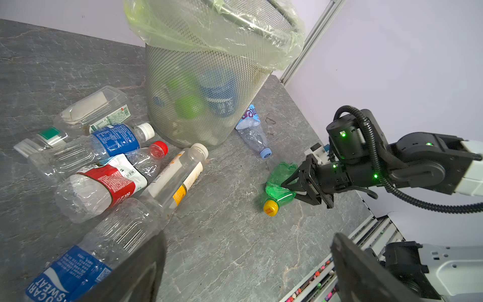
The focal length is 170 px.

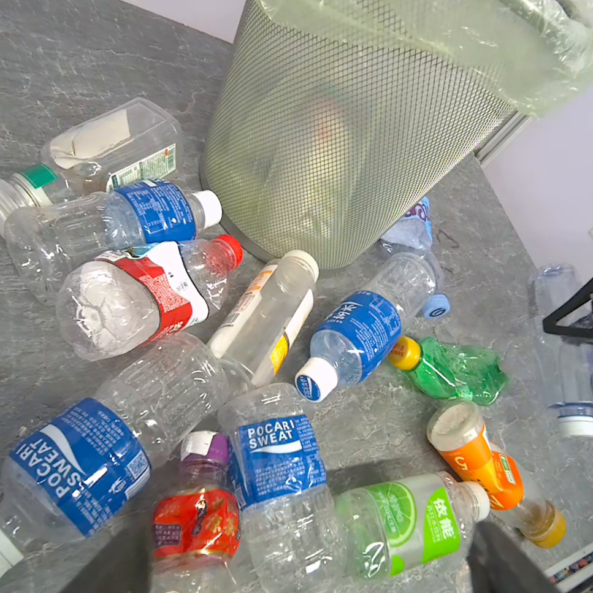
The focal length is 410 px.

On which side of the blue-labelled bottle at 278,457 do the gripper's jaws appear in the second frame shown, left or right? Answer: right
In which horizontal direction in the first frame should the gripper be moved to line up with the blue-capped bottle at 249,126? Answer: right
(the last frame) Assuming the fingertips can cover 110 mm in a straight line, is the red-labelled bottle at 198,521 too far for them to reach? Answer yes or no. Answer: yes
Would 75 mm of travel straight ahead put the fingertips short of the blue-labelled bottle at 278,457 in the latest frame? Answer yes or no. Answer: yes
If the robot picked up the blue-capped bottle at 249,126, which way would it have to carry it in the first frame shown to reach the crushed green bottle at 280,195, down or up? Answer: down
